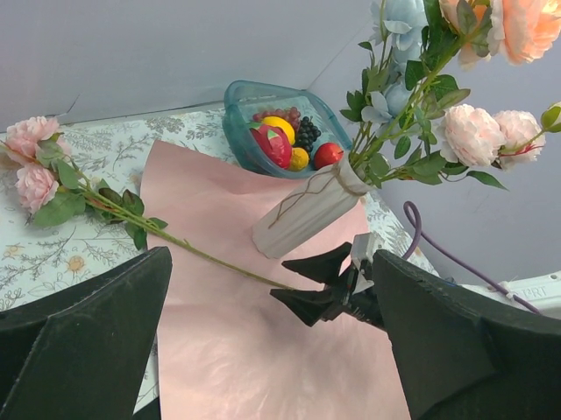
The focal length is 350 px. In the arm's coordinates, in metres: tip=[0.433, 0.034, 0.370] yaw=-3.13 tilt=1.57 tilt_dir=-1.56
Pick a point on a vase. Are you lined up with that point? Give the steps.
Vase: pixel (331, 192)
Where the gripper would land if lowered straight down: (88, 394)
Error right in the image ~ 0.210 m
Error up in the image ~ 0.265 m
Image right, in the arm's axes = (cos(yaw), sin(yaw)) = (cos(-3.13), sin(-3.13)) = (-1.000, -0.012)
Image up, in the arm's axes = (-sin(yaw), cos(yaw)) = (0.012, -1.000)
Move = error right * image right + error up * image up = 0.210 * (-1.000, -0.012) + 0.265 * (0.012, -1.000) = (-0.207, -0.268) m
New position = tip + move = (0.433, 0.034) + (-0.207, -0.268) = (0.226, -0.234) m
Distance to move = sqrt((-0.207)**2 + (-0.268)**2) = 0.339 m
Lined up (within 0.02 m)? 0.339 >= 0.02, so no
